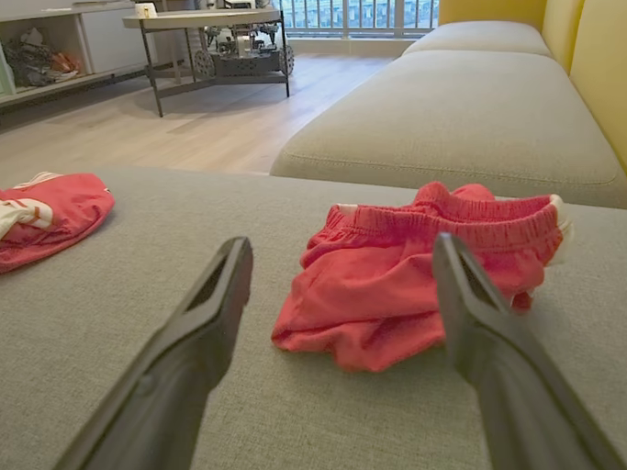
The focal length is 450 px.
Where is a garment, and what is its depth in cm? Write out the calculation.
Location: (389, 274)
Opposite edges: (403, 206), (436, 345)
Apparent size = sqrt((436 - 403)**2 + (345 - 206)**2) = 143 px
Real size ~ 8.1 cm
Depth = focal length * real size / apparent size = 450 * 8.1 / 143 = 25.5 cm
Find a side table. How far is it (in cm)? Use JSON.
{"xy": [201, 17], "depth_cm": 212.1}
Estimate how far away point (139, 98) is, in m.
2.675
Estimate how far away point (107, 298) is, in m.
0.342
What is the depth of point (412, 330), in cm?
24.6
